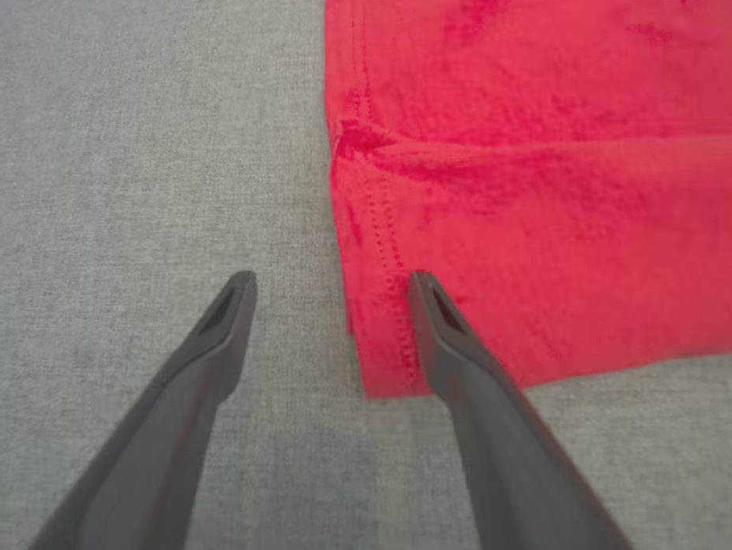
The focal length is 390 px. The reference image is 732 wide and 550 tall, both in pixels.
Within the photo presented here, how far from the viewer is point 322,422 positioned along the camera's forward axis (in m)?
0.112

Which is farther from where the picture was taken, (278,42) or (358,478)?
(278,42)

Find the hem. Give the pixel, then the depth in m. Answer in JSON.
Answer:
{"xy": [381, 305], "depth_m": 0.118}

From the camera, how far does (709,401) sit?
0.116 meters

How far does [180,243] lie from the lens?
0.127 m

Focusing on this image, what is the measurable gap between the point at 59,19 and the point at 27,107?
0.064 metres

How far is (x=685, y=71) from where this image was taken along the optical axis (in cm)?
15.2

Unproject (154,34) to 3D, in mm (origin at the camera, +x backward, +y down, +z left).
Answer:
(-165, -114, 99)

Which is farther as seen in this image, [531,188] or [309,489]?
[531,188]

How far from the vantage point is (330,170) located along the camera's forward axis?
13.2 centimetres

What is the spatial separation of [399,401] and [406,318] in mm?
24

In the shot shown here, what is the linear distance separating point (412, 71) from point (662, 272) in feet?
0.366

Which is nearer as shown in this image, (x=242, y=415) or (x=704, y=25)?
(x=242, y=415)

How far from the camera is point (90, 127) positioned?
0.146 meters

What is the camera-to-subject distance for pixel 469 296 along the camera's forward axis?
12.2 cm

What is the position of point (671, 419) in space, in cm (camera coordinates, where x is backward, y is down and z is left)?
(-11.5, 4.0, -8.5)

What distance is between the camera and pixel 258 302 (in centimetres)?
12.1

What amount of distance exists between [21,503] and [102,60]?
0.181 metres
